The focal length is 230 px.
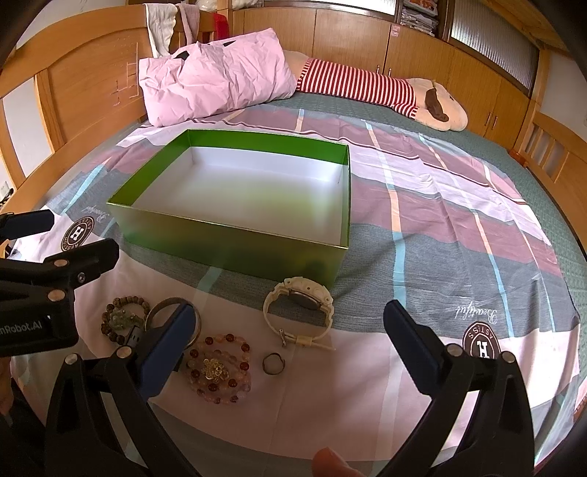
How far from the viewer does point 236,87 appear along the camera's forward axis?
0.562 meters

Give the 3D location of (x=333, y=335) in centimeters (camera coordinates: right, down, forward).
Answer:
(4.3, 9.3, 20.3)

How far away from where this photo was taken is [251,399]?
0.157 m

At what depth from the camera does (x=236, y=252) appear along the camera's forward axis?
0.705ft

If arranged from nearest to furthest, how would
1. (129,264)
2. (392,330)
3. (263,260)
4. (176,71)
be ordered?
(392,330)
(263,260)
(129,264)
(176,71)

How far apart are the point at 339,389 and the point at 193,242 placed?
0.201 metres

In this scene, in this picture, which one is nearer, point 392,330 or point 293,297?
point 392,330

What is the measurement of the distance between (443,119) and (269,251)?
3.183 ft

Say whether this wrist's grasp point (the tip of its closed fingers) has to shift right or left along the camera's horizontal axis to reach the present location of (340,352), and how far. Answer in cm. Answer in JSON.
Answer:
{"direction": "right", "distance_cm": 4.7}

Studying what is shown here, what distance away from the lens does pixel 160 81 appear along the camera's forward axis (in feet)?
1.599

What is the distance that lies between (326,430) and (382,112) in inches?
38.09

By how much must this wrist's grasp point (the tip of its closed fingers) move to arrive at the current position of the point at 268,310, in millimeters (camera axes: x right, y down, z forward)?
(-22, 35, 87)

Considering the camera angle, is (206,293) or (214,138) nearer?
(206,293)

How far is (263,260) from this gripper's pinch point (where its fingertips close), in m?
0.090

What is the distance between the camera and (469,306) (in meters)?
0.219

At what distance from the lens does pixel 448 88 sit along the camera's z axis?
31.96 inches

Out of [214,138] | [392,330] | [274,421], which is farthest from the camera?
[214,138]

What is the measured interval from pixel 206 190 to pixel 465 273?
1.366 ft

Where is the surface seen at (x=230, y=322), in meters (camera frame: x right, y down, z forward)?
(-0.058, 0.081, 0.206)

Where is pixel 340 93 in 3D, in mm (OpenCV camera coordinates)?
(222, -637, 826)

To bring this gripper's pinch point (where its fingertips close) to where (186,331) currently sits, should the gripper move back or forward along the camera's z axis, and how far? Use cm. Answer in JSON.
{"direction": "back", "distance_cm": 4.2}

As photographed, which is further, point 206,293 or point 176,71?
point 176,71

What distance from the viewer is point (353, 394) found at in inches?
6.42

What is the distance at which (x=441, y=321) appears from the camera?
0.208 meters

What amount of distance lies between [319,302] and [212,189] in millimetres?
248

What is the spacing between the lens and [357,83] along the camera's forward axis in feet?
2.574

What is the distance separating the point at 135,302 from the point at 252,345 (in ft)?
0.462
